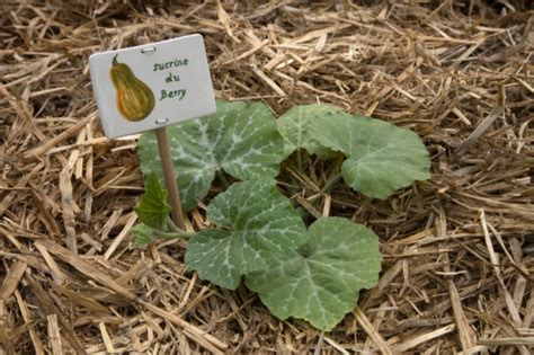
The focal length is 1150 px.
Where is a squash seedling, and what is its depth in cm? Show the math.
Location: (272, 216)
Edge pixels: (145, 189), (427, 178)
Apparent span = √((427 - 145)² + (189 - 178)²) = 282 px
Actual span ≈ 31.1 cm
Depth = focal length · actual span / apparent span = 1150 · 31.1 / 282 = 126.8 cm
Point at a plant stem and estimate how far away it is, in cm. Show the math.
Location: (326, 187)
Edge pixels: (310, 202), (341, 174)
Apparent span = √((341 - 310)² + (202 - 174)²) = 42 px
Actual span ≈ 4.9 cm
Depth = focal length · actual span / apparent span = 1150 · 4.9 / 42 = 134.2 cm
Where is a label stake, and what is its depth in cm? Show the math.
Location: (169, 177)
Edge pixels: (160, 127), (181, 229)
Apparent span = √((181 - 160)² + (229 - 127)²) = 104 px
Actual span ≈ 11.5 cm
Depth = focal length · actual span / apparent span = 1150 · 11.5 / 104 = 127.2 cm
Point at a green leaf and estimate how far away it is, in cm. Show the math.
Location: (219, 148)
Edge pixels: (141, 168), (278, 133)
Apparent span = √((278 - 141)² + (168 - 133)²) = 141 px
Actual span ≈ 16.8 cm
Depth = focal length · actual span / apparent span = 1150 · 16.8 / 141 = 137.0 cm
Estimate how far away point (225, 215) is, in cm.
125.7
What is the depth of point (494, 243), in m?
1.298
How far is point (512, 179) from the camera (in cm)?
136.8
